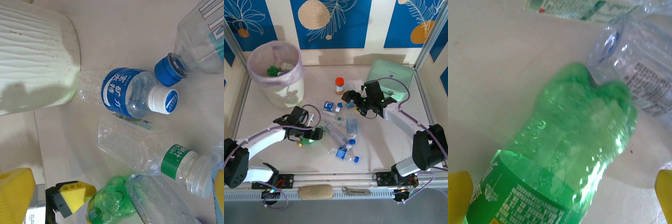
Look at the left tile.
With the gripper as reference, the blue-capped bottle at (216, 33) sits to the right.
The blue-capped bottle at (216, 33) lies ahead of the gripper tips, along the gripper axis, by 83 mm.
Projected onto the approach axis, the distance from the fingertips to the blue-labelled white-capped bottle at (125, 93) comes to 128 mm.
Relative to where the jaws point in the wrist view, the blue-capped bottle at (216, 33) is 64 mm up.
